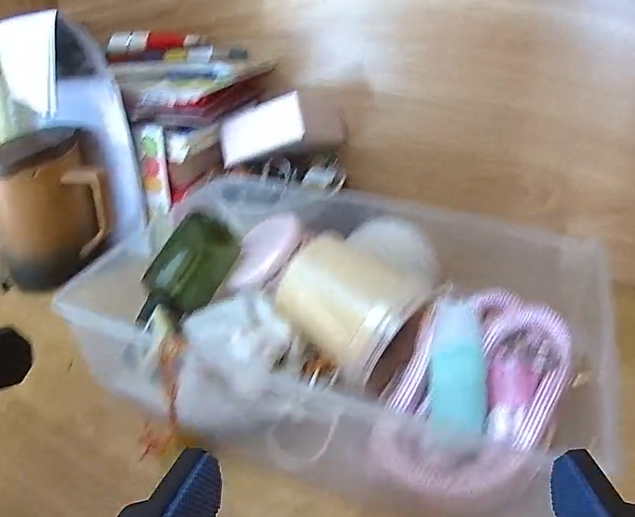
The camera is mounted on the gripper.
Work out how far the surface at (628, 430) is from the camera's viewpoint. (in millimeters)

About 223 millimeters.

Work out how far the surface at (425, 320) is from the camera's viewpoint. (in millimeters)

About 230 millimeters.

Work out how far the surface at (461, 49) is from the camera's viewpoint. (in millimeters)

About 333 millimeters.

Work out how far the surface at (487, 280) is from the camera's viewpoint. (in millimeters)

About 287 millimeters.

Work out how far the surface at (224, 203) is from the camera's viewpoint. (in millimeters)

About 349 millimeters.

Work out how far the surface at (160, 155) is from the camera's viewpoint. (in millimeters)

About 352 millimeters.

